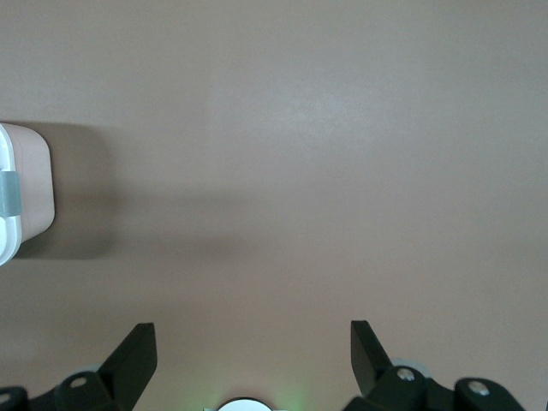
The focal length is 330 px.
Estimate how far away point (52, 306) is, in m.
0.657
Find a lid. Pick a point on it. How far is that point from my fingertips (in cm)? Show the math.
Where the fingertips would meet: at (254, 327), depth ≈ 16.4 cm
Lid: at (10, 192), depth ≈ 45.6 cm
Ahead = object depth - fingertip depth = 45.6 - 16.4 = 29.2 cm
Right of the fingertips ≈ -35.8 cm
Down from the fingertips ≈ -8.0 cm
Total distance = √(ahead² + right² + down²) = √(29.2² + (-35.8)² + (-8.0)²) = 46.9 cm
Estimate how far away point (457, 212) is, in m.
0.649
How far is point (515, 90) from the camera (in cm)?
60.8
